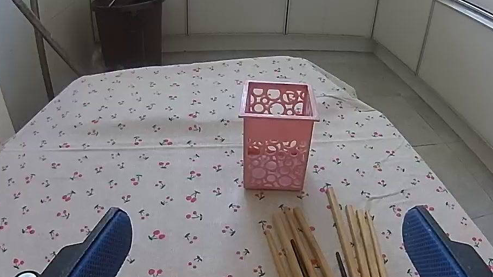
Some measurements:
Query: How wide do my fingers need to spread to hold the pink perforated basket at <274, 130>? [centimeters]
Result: 6.7
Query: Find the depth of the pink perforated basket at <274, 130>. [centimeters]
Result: 32.8
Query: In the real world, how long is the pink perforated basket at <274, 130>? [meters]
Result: 0.121
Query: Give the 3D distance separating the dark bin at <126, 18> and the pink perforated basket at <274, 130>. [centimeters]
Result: 82.1
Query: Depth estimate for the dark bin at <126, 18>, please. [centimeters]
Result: 93.7
